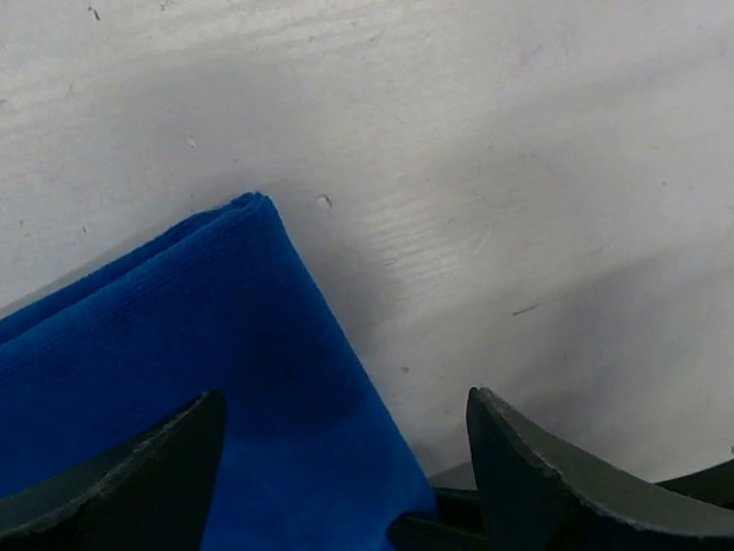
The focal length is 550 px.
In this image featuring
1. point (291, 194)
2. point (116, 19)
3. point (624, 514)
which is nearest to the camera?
point (624, 514)

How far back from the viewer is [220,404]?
0.465ft

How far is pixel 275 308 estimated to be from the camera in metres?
0.162

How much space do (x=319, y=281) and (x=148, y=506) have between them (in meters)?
0.094

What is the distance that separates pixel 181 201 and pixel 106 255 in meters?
0.027

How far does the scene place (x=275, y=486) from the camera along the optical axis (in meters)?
0.181

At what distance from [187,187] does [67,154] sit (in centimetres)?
3.1

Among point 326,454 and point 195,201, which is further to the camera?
point 326,454

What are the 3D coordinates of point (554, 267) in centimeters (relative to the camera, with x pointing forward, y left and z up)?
(19.4, -6.7, 0.3)

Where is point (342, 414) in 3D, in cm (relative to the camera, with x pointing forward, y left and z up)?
(17.9, 0.8, -4.6)

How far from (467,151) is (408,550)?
13.8 cm

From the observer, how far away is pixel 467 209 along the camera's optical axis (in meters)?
0.180

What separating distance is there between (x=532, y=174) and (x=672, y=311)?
88 millimetres

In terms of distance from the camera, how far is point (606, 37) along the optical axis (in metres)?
0.173

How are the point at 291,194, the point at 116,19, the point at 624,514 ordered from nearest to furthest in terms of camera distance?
the point at 624,514
the point at 116,19
the point at 291,194

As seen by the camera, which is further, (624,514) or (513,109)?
(513,109)

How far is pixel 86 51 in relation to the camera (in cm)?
14.3

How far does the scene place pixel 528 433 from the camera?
0.105 metres

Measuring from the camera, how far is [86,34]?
0.142 m

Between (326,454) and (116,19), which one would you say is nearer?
(116,19)

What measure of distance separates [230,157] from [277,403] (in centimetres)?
7.5

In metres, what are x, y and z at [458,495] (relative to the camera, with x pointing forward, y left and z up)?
(0.196, -0.033, -0.080)

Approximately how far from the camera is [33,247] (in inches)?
6.06
